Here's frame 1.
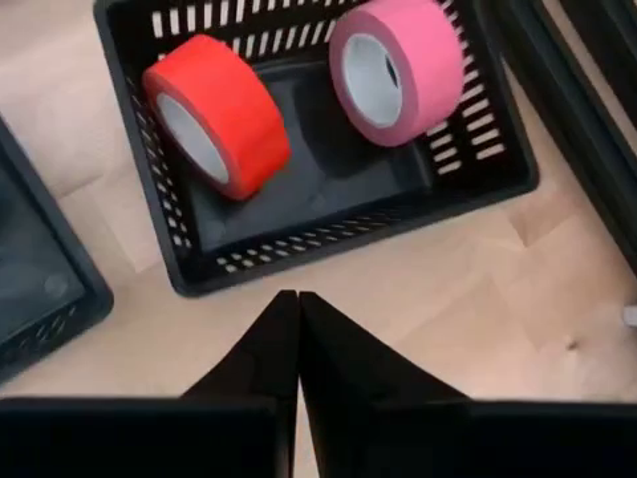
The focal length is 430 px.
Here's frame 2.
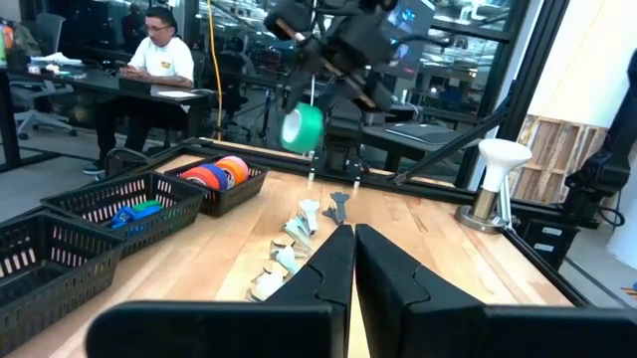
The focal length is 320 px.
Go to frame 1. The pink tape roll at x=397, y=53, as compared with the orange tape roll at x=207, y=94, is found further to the right in the image.
